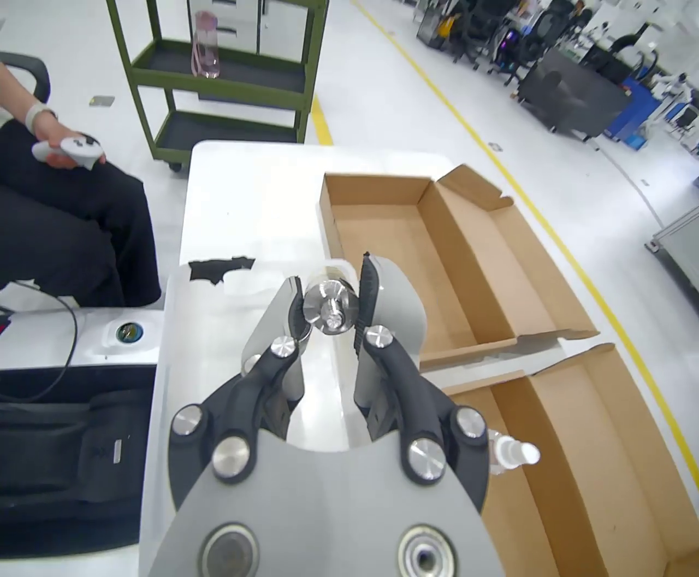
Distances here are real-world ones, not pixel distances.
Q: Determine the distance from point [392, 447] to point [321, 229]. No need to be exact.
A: ~42 centimeters
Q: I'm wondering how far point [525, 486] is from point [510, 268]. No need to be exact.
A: ~34 centimeters
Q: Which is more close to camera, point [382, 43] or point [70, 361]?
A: Point [70, 361]
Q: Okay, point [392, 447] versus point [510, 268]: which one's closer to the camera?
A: Point [392, 447]
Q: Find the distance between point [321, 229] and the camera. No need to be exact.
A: ~46 centimeters
